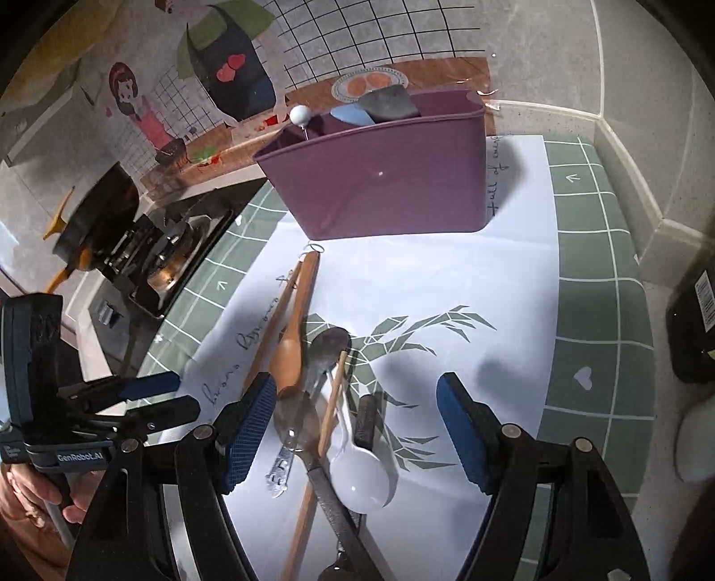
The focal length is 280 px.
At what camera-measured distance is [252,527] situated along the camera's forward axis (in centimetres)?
14.0

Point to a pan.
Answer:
(101, 215)

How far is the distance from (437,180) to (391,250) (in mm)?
75

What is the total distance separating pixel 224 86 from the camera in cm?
33.8

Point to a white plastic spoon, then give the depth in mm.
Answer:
(364, 481), 141 mm

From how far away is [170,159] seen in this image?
0.582 metres

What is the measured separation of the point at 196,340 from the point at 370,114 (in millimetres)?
264

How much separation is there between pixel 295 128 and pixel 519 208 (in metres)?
0.226

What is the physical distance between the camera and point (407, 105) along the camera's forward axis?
0.138 m

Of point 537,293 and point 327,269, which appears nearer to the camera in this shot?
point 537,293

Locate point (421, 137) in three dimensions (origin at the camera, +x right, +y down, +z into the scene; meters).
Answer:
(0.042, -0.108, 0.152)

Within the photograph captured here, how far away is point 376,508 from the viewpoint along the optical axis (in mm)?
130

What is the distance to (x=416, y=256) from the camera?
0.722 ft

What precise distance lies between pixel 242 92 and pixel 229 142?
14.7cm

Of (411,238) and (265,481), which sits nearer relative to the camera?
(265,481)

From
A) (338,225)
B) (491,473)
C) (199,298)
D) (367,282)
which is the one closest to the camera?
(491,473)

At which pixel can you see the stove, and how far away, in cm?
[172, 253], 34.2 cm

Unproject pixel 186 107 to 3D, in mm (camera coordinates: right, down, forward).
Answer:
(-372, -428, 397)

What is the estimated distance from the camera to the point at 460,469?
12.8 centimetres

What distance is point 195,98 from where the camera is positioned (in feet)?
1.214

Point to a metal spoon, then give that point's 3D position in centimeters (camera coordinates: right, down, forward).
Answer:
(329, 347), at (-2.0, 3.2, 20.3)
